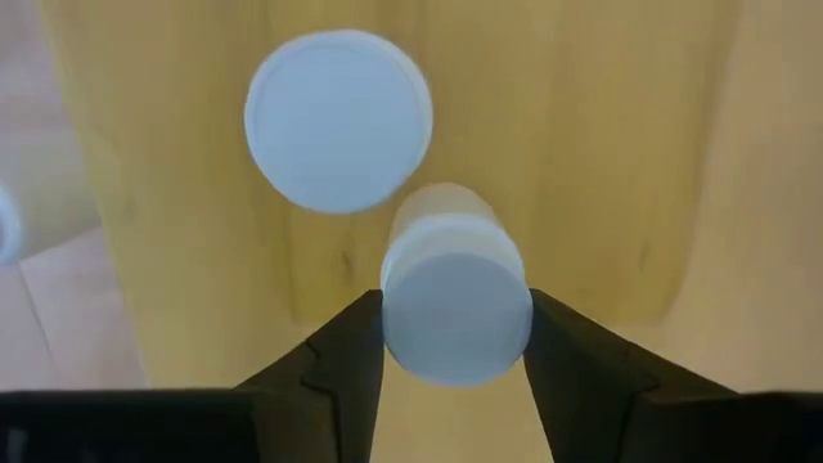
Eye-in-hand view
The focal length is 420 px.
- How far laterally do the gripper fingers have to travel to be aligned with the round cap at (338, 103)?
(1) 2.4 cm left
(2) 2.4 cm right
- 1
